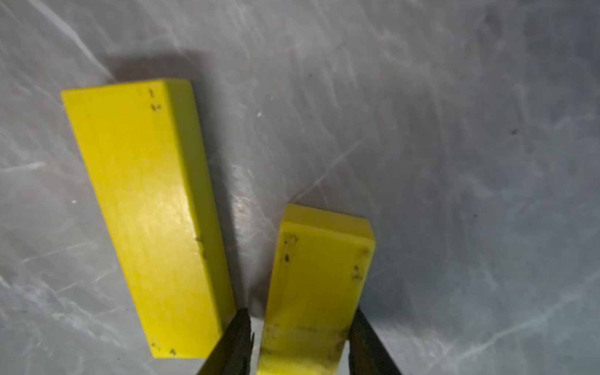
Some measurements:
[request] Let me know the depth of the point at (389, 264). Use mm.
[reply] 91
[request] Depth-wise, which is further back, the yellow building block at (321, 271) or the point at (8, 318)?
[reply] point at (8, 318)
[request] How long would a straight line from the yellow building block at (321, 271) to the point at (561, 206) be? Use mm.
[reply] 80
[request] Give the 3D distance separating the point at (20, 192) and the point at (399, 21). Use mm.
[reply] 140
[request] Distance of the point at (40, 339) from the lens? Use mm.
[reply] 117
[request] What's nearer the camera in this picture, the point at (20, 192) or the point at (219, 362)?
[reply] point at (219, 362)
[request] How far does the point at (561, 206) lie from the point of view of this shot? Use mm.
[reply] 80
[request] If I'm looking through this camera, how far away is the point at (399, 21)? Use mm.
[reply] 66
